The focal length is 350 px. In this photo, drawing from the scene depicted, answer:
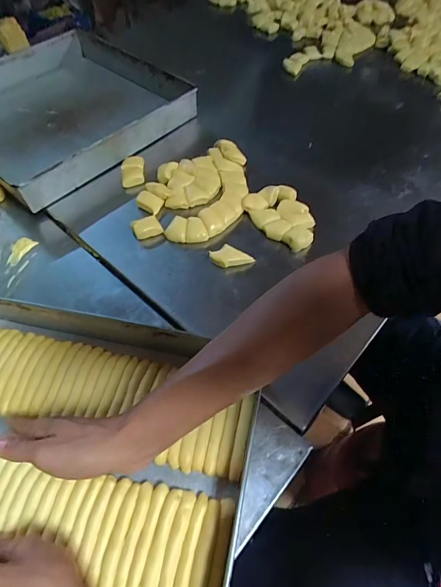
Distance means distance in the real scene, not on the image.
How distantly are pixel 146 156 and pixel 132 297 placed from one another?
32.6 cm

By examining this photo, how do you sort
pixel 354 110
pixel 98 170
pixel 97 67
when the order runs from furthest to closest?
pixel 97 67
pixel 354 110
pixel 98 170

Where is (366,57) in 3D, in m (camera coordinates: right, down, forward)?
(0.383, -0.621, 0.909)

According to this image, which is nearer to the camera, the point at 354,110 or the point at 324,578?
the point at 324,578

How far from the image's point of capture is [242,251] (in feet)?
1.773

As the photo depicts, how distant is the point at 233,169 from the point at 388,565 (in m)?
0.629

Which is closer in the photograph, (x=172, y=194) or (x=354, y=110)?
(x=172, y=194)

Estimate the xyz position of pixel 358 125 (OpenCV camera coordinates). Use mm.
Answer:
(298, -364, 749)

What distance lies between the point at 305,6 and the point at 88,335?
1129 mm

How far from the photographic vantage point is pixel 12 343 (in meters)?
0.452

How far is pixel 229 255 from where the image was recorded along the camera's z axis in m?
0.519

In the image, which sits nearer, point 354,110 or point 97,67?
point 354,110

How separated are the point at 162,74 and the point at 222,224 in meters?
0.413

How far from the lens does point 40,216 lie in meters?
0.598

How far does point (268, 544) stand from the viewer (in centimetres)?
44.4

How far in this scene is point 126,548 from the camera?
335 millimetres

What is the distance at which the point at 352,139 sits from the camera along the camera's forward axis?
2.443ft

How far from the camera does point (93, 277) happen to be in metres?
0.532

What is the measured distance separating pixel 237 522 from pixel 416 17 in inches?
52.56

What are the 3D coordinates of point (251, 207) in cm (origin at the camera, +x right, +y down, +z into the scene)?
(5.3, -14.5, 58.1)

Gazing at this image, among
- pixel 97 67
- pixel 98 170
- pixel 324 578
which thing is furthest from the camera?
pixel 97 67

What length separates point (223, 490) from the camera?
36.0cm

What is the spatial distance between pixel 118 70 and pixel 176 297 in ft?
2.177
